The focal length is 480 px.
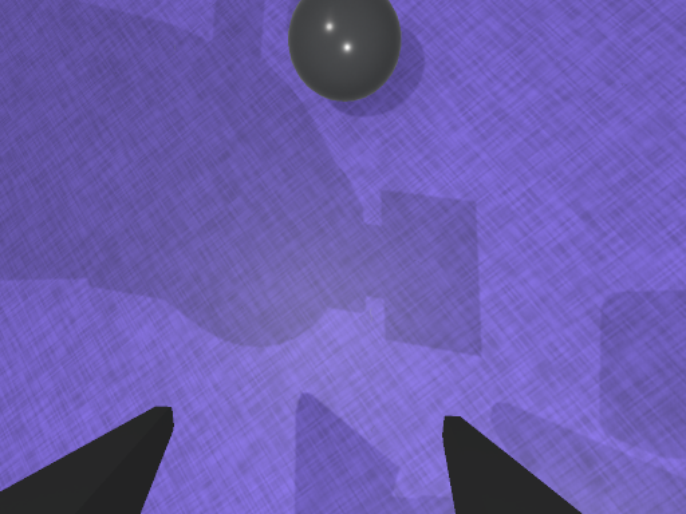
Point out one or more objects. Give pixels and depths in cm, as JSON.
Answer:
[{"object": "ball", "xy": [345, 46], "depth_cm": 16.2}]

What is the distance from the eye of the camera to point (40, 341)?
213mm

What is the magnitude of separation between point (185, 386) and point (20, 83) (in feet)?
0.59

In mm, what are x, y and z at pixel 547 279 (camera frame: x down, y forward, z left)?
(8, 171, -73)

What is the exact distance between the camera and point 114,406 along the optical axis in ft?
0.66

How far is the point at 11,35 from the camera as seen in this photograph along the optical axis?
250 mm

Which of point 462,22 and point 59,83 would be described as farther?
point 59,83

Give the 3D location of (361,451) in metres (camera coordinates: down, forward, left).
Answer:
(0.071, 0.175, -0.007)

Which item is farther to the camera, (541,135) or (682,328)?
(541,135)

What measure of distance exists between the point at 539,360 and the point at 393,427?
0.06m

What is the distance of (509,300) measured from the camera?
172 millimetres

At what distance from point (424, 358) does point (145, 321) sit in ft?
0.39

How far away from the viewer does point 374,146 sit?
194 millimetres

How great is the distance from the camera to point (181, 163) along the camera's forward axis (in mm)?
213

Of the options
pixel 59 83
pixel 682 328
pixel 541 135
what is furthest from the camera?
pixel 59 83

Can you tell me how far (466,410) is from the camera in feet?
0.56

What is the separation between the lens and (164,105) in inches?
8.69

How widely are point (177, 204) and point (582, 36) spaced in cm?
17.8
